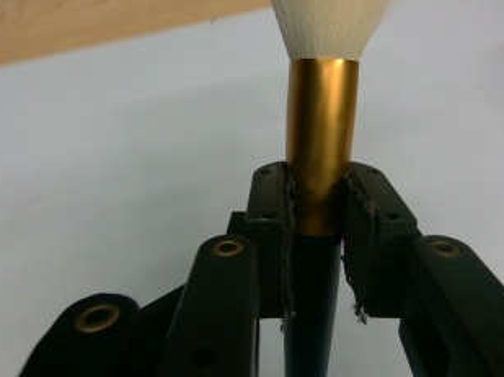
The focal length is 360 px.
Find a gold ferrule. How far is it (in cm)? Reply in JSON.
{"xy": [323, 79], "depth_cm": 7.6}
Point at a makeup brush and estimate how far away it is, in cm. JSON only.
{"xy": [328, 15], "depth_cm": 7.3}
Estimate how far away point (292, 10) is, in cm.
7.4
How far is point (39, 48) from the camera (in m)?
0.267
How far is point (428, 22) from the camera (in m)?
0.255
